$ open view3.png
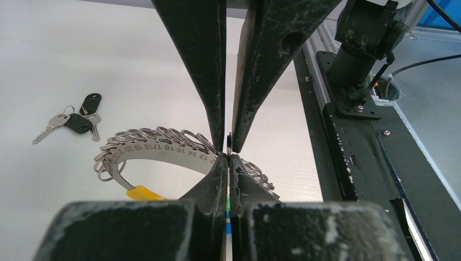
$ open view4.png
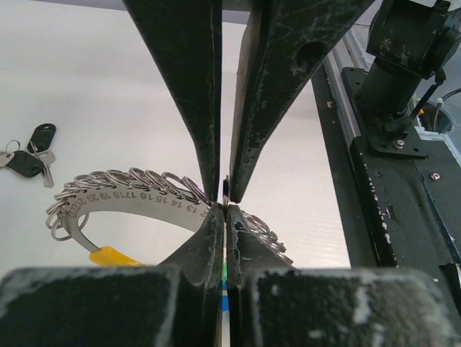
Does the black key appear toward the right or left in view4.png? Left
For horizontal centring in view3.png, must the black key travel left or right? Right
